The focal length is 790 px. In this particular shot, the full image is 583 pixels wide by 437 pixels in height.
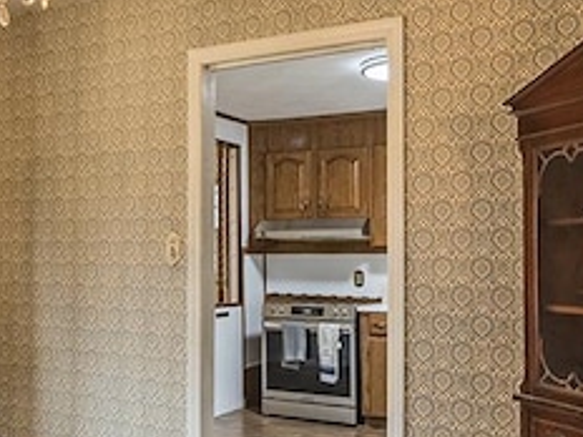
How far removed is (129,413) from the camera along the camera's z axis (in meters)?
3.67

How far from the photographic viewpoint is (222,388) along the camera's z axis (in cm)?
675

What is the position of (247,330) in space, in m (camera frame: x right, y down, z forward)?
(-0.43, 1.03, 7.19)

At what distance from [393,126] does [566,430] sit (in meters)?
1.32

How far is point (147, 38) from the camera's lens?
3.72 meters

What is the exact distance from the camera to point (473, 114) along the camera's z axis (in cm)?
317

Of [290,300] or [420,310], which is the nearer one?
[420,310]

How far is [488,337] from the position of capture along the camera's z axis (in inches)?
122

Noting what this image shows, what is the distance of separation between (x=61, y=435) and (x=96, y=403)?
0.28 m

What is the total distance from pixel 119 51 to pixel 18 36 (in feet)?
2.09

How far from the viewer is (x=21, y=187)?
3.95 metres

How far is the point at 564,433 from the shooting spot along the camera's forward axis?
2597mm

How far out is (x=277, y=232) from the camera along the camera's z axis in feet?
23.3

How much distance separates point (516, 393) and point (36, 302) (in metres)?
2.30

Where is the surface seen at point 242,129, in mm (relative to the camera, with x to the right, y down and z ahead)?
(-479, -788, 7143)

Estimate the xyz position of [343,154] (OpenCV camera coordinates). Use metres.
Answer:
(0.38, -0.53, 6.94)

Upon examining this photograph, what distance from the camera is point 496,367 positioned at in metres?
3.08

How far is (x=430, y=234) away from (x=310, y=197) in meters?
3.83

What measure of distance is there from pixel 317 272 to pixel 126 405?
3.73 meters
